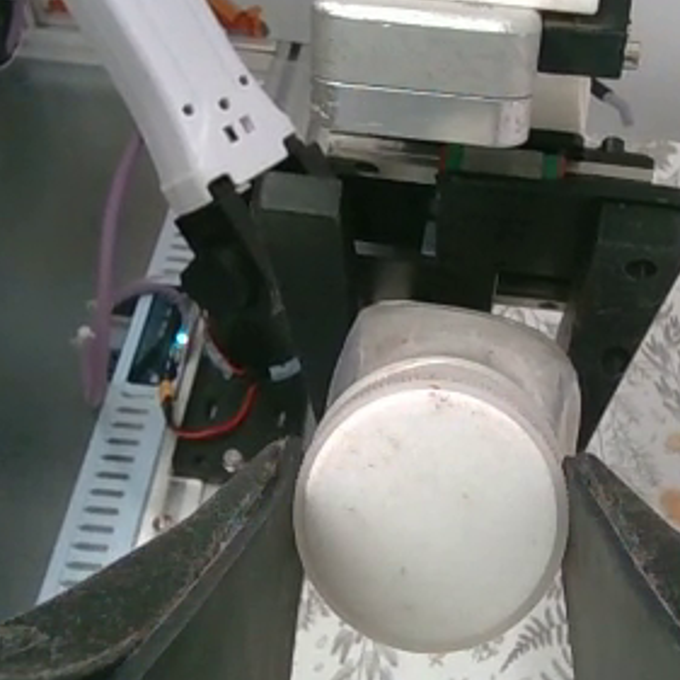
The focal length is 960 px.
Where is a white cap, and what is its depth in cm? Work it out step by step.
Pixel: (431, 504)
Opposite edges: (405, 366), (455, 650)
Apparent size = √((455 - 405)² + (650 - 366)²) = 288 px
Physical size ≈ 4.1 cm
Depth = focal length · physical size / apparent size = 960 · 4.1 / 288 = 13.7 cm
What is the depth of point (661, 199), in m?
0.221
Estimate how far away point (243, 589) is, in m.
0.101
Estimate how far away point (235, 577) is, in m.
0.097
